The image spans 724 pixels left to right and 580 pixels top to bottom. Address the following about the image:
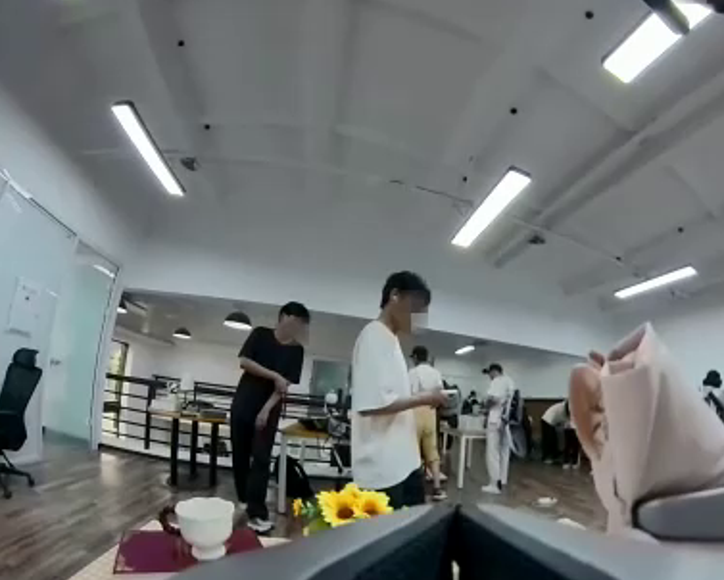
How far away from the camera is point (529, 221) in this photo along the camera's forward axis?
3322mm

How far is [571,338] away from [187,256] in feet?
19.56

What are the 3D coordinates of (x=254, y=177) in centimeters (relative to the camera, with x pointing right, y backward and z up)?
(-139.5, -383.1, 144.9)

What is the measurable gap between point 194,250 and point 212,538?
4.24 meters

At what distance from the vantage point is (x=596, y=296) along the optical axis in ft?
14.07

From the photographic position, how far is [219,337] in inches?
248.39

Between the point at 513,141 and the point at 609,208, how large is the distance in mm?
1439

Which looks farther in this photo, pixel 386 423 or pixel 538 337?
pixel 538 337

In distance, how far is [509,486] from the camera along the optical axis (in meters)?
2.74

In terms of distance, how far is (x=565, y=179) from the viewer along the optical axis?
103.04 inches

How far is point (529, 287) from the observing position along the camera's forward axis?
13.914 feet

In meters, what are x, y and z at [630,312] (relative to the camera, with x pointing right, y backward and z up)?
(4.807, -3.860, -0.147)

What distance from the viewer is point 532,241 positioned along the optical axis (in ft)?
8.55

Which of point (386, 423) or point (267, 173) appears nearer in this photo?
point (386, 423)

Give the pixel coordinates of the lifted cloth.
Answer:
(661,425)

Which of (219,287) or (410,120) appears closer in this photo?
(410,120)

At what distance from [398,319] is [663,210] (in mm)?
3507

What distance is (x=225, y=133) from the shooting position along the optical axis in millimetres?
3207
